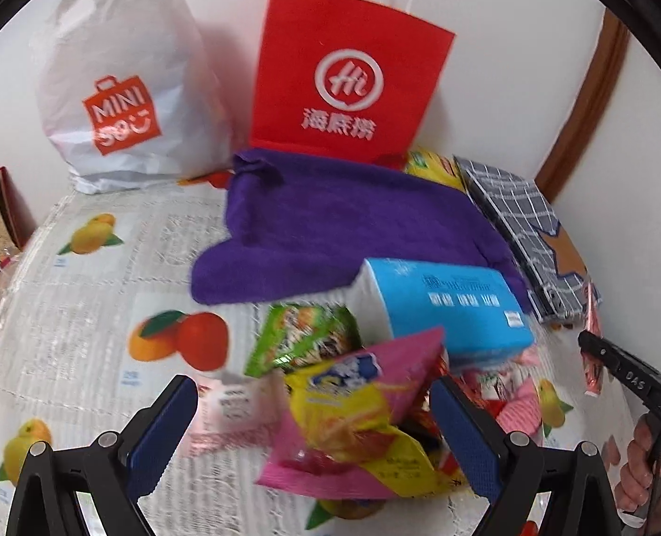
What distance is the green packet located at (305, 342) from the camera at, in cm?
17.7 cm

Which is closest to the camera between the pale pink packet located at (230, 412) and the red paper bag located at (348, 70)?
the pale pink packet

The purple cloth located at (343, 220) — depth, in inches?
13.4 in

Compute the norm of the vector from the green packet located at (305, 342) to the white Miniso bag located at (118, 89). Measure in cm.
32.3 cm

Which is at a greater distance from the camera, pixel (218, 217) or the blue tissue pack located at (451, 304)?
pixel (218, 217)

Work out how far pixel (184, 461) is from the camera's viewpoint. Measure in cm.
13.4 cm

